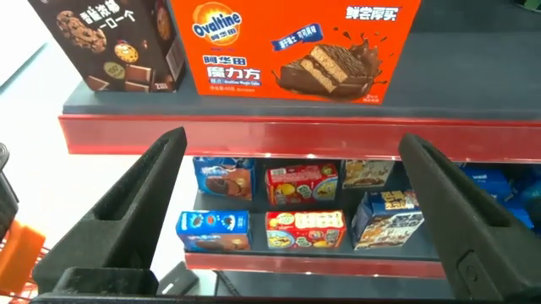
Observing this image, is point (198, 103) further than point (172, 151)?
Yes

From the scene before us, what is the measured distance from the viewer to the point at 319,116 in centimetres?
22.6

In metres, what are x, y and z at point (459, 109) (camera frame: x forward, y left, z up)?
(0.222, -0.153, 0.038)

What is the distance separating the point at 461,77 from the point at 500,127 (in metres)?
0.057

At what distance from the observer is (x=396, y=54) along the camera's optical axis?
0.620 ft

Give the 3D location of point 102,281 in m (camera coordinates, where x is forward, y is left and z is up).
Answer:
(0.064, 0.039, -0.030)

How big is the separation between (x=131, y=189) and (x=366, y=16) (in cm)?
16.7

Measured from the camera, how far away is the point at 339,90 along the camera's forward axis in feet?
0.721

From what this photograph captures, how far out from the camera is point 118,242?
0.072 metres

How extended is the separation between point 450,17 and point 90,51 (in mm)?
374

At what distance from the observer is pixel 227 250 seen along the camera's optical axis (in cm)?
51.8

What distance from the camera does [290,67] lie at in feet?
0.694

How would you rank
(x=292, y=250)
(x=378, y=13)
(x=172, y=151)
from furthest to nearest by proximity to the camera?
(x=292, y=250)
(x=378, y=13)
(x=172, y=151)

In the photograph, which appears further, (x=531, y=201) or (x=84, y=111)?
(x=531, y=201)

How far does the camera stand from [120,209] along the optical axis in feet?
0.276

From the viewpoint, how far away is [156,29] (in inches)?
7.71

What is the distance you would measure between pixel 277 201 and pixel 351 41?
0.425 metres

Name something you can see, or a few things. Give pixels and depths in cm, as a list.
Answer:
- orange box (291, 51): 20.1 cm
